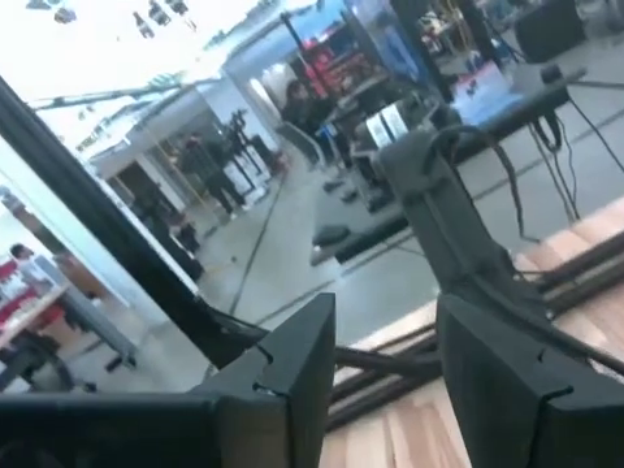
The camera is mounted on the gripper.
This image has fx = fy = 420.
Operator: Could you figure out which of pixel (576, 152) and pixel (264, 157) is farther away? Tell me briefly.
Robot: It would be pixel (264, 157).
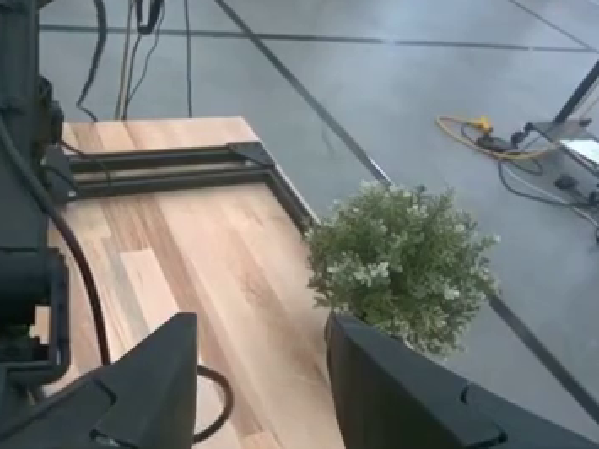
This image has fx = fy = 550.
Operator: Could you figure out which of pixel (179, 132) and pixel (537, 80) is farther away? Tell me briefly.
Robot: It would be pixel (537, 80).
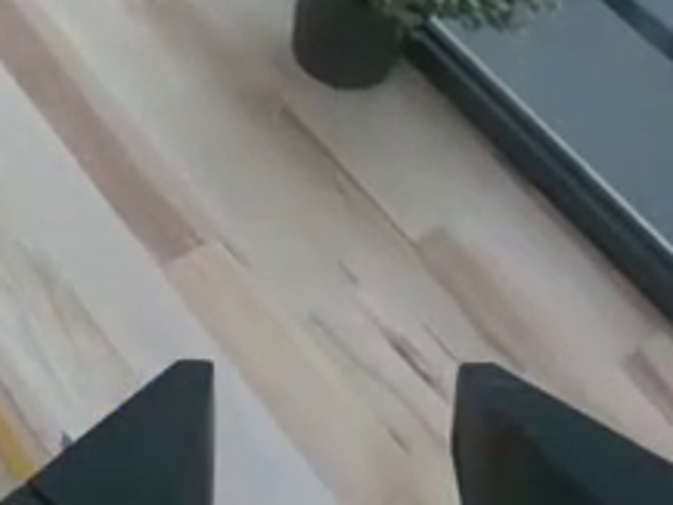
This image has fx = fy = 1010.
Operator: Could you figure out which of pixel (420, 85) and pixel (134, 190) is farther away? Tell me briefly.
Robot: It would be pixel (420, 85).
